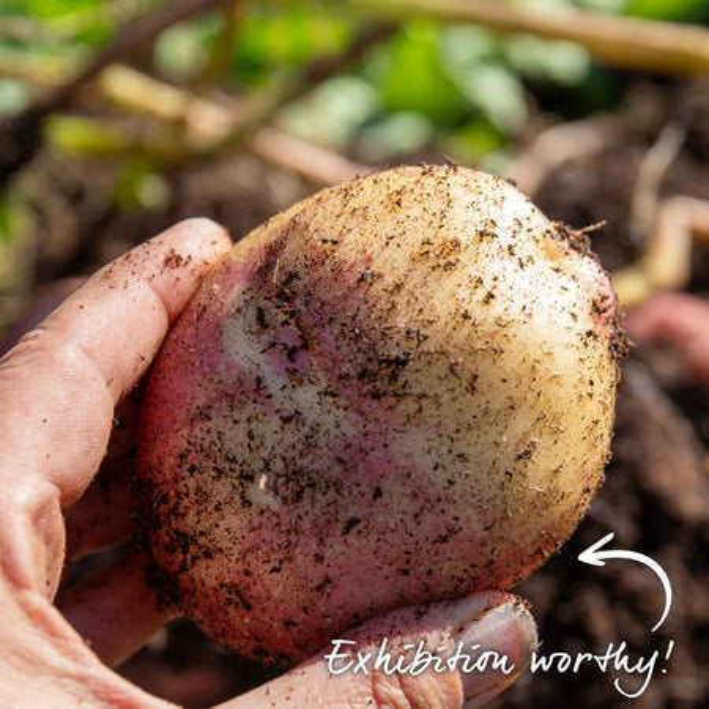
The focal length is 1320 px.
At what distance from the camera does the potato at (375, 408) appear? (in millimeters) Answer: about 240 mm
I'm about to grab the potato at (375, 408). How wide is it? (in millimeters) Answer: about 100 mm
